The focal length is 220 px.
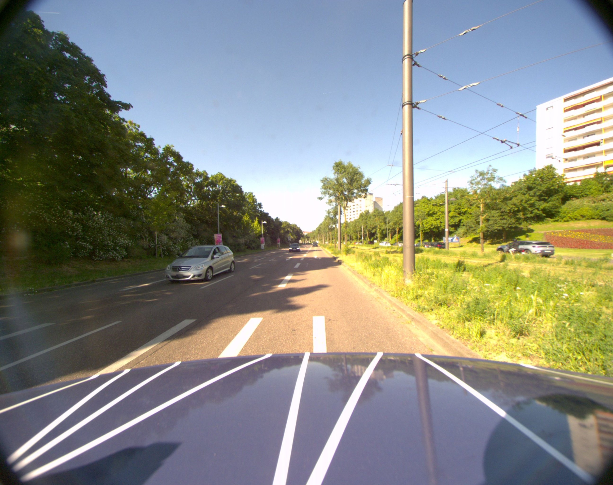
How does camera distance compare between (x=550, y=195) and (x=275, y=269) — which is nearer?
(x=275, y=269)

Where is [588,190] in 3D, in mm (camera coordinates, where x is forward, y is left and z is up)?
(35936, -46916, 9057)

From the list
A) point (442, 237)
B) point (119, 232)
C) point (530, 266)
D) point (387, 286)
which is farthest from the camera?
point (442, 237)

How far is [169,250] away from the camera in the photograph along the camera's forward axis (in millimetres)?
19896

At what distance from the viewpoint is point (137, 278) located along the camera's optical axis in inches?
469

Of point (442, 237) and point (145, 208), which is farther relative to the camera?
point (442, 237)

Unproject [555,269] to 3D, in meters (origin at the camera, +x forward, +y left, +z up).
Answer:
(11.15, -12.86, -1.27)

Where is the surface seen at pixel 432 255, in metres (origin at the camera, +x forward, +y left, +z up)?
(20.10, -11.62, -1.00)

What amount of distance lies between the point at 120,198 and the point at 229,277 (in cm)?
1512

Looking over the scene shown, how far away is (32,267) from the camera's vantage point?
35.6 ft

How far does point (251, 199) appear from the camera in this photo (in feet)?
177

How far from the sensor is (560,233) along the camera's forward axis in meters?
31.4

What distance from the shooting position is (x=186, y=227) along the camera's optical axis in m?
25.2

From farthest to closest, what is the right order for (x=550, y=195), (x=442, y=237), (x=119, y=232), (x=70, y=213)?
(x=442, y=237)
(x=550, y=195)
(x=119, y=232)
(x=70, y=213)

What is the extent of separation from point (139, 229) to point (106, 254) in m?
5.51

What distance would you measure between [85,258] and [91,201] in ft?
15.5

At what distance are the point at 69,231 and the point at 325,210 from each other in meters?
26.1

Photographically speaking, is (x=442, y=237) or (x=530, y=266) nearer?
(x=530, y=266)

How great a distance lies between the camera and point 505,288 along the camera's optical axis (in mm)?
5118

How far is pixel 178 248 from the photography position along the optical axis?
20.2 meters

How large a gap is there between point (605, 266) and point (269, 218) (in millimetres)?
55176

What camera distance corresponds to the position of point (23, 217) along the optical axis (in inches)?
469

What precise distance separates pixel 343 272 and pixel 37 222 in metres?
17.4
